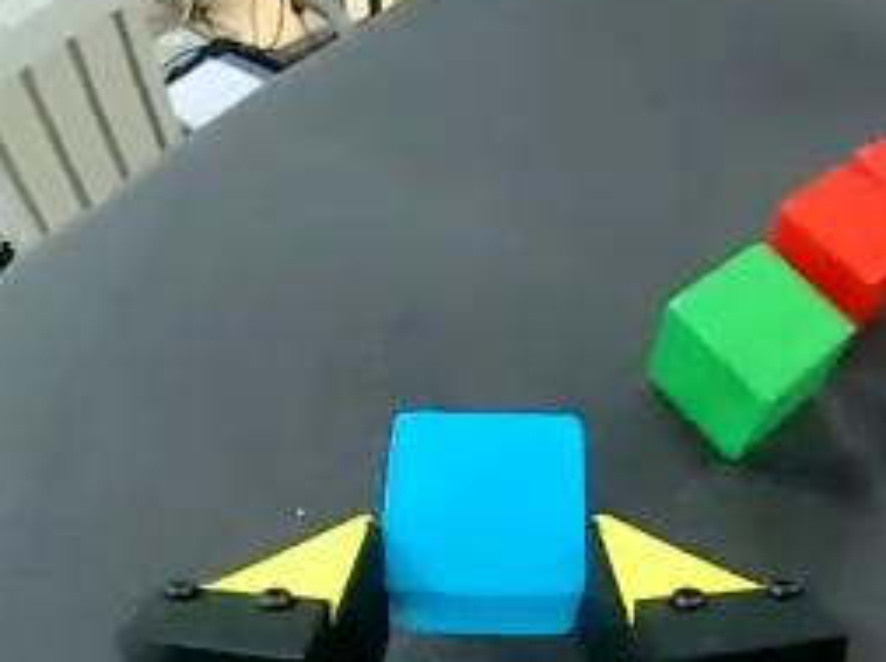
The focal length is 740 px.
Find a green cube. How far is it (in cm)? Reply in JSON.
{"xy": [747, 345], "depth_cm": 14.4}
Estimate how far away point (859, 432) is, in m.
0.163
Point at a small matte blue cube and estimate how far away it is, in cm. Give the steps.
Position in the image: (481, 485)
Edge pixels: (383, 523), (586, 523)
Span in pixels = 586 - 383 = 203 px
Physical span ≈ 3.0 cm
Distance = focal length * physical span / span in pixels = 740 * 3.0 / 203 = 10.9 cm
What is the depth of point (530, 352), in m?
0.179
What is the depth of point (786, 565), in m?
0.141
